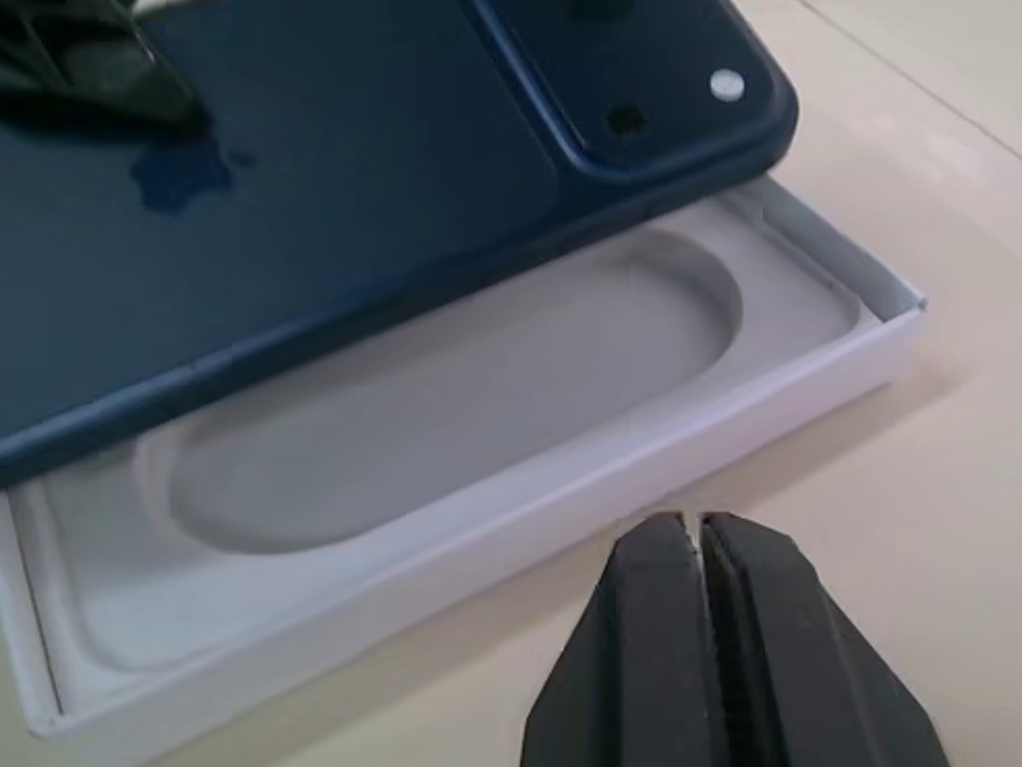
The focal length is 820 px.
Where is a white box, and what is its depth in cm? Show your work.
Position in the image: (591, 490)
Edge pixels: (11, 655), (899, 280)
Apparent size = √((899 - 11)² + (655 - 280)²) = 964 px
True size ≈ 19.3 cm
Distance from the camera = focal length × true size / apparent size = 820 × 19.3 / 964 = 16.4 cm
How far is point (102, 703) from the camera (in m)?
0.138
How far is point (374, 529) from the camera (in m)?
0.160
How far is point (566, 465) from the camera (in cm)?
16.3
